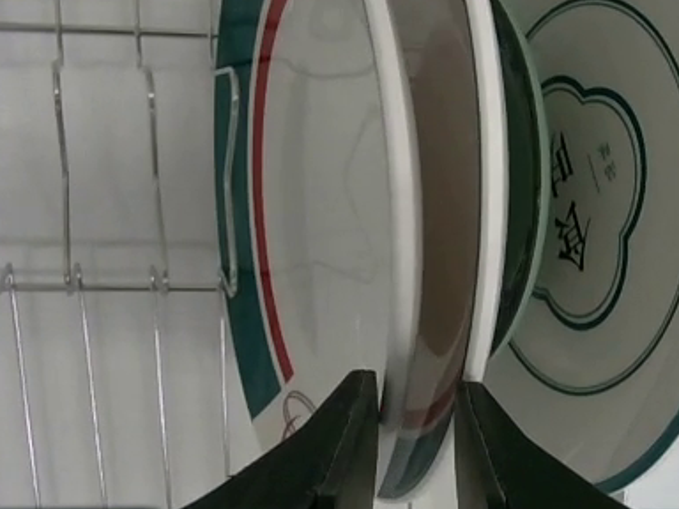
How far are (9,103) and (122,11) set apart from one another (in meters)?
0.065

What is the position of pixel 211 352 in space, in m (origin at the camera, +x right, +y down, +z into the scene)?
(-0.062, 0.049, 0.351)

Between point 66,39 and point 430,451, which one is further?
point 66,39

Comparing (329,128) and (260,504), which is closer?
(260,504)

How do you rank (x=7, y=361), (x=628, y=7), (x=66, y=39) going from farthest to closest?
(x=7, y=361), (x=66, y=39), (x=628, y=7)

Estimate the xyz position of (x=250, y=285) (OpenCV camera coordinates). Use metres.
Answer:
(-0.033, 0.012, 0.265)

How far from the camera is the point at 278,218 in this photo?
240 mm

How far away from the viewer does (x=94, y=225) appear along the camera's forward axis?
0.337 m

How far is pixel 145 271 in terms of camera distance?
1.123ft

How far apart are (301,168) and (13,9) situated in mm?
178

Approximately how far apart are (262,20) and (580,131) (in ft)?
0.347

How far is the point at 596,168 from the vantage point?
20.0 cm

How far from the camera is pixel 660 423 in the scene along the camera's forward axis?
165 millimetres

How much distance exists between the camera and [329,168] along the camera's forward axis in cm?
20.3

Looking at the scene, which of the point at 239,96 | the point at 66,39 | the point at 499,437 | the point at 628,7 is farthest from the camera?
the point at 66,39

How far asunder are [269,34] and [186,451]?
22.5 cm

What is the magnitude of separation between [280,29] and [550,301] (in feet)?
0.393

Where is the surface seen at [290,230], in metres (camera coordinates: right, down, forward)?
(-0.015, -0.008, 0.232)

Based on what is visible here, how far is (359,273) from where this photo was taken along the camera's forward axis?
0.627 ft

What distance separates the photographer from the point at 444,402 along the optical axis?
13.6 centimetres

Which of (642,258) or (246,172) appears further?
(246,172)

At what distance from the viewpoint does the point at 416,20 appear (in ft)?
0.494

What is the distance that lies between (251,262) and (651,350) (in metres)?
0.147
